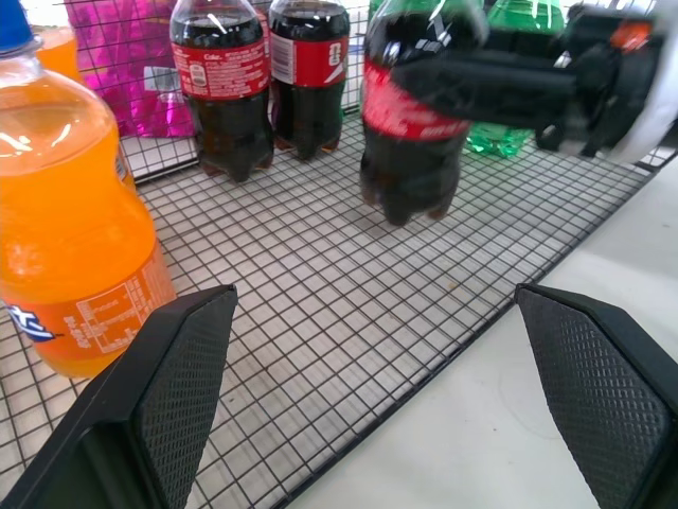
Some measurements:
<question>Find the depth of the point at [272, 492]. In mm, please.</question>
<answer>168 millimetres</answer>
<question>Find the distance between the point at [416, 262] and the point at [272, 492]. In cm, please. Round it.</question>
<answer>16 centimetres</answer>
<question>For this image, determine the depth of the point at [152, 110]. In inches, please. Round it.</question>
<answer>14 inches</answer>
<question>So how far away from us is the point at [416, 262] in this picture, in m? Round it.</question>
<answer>0.27 metres</answer>
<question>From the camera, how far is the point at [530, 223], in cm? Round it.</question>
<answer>31 centimetres</answer>
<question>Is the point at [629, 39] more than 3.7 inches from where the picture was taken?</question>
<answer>yep</answer>
